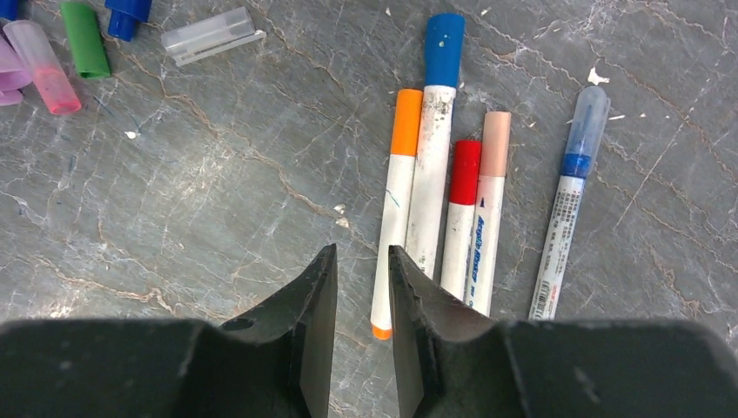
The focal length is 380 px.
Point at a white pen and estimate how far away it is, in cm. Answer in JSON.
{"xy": [593, 102], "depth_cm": 17.7}
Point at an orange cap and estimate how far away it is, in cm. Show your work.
Location: (405, 130)
Opposite edges: (403, 154), (411, 89)
Apparent size = sqrt((411 - 403)^2 + (154 - 89)^2) = 65 px
Real size ≈ 3.0 cm
Distance = focal length * real size / apparent size = 380 * 3.0 / 65 = 17.5 cm
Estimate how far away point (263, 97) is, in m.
0.180
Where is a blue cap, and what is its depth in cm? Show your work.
Location: (444, 32)
Opposite edges: (425, 48), (460, 51)
Apparent size = sqrt((460 - 425)^2 + (51 - 48)^2) = 35 px
Real size ≈ 1.5 cm
Distance = focal length * real size / apparent size = 380 * 1.5 / 35 = 16.3 cm
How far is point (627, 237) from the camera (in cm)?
19.5
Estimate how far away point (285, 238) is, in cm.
19.0
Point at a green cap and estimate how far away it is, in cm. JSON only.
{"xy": [77, 30], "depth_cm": 16.4}
